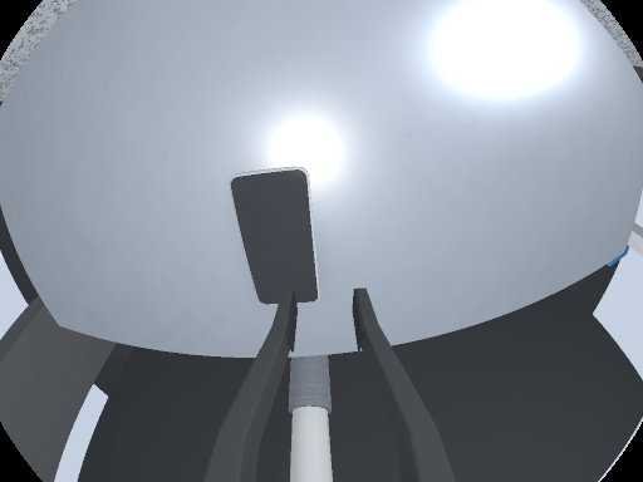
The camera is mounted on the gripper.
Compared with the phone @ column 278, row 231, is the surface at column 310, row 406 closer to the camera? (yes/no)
no

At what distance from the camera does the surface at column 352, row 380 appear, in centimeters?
55.5 centimeters

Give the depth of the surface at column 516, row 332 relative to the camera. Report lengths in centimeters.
55.4 centimeters

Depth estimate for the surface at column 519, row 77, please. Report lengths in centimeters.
13.7 centimeters

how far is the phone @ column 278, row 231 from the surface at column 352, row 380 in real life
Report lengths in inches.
21.5 inches

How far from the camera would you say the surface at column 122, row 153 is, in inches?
6.5 inches

